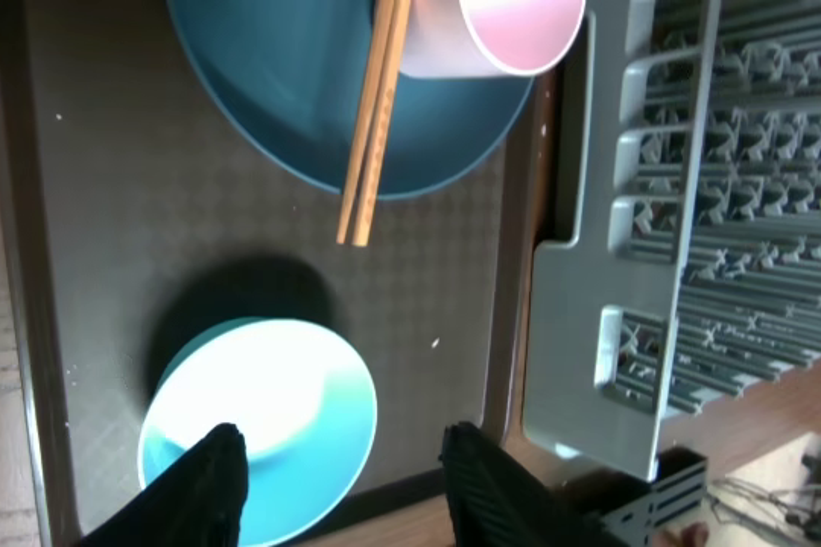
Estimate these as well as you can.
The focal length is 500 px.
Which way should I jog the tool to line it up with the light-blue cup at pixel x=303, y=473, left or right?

Left.

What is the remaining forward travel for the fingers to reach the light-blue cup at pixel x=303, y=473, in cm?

13.0 centimetres.

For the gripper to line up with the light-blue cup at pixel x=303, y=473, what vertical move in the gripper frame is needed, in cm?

Down 15.2 centimetres.

